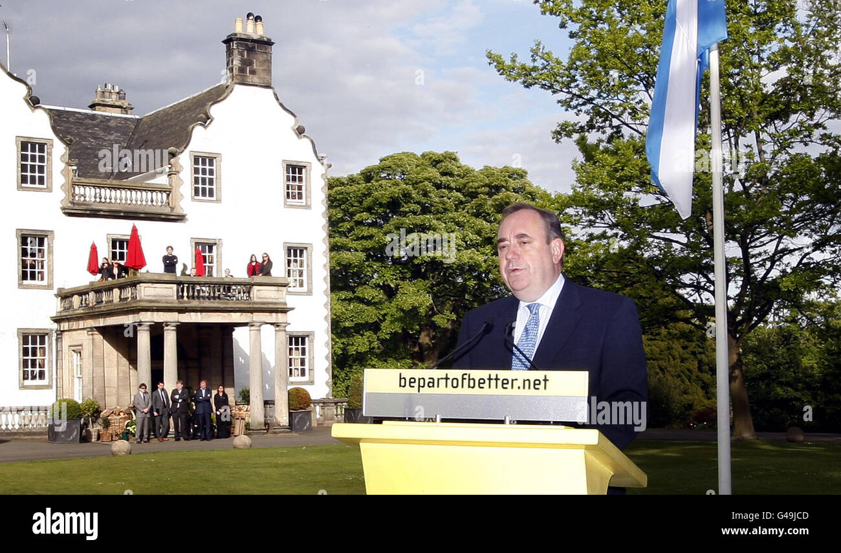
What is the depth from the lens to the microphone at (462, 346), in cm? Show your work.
Edges: (435, 369), (491, 323)
Physical size across the view ≈ 32.7 cm
Apparent size = sqrt((491 - 435)^2 + (369 - 323)^2) = 72 px
Focal length ≈ 1060 px
Distance = focal length * physical size / apparent size = 1060 * 32.7 / 72 = 481.4 cm
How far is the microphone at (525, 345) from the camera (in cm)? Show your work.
Edges: (530, 313), (526, 370)
Physical size across the view ≈ 25.6 cm
Apparent size = sqrt((530 - 526)^2 + (370 - 313)^2) = 57 px
Distance = focal length * physical size / apparent size = 1060 * 25.6 / 57 = 476.1 cm
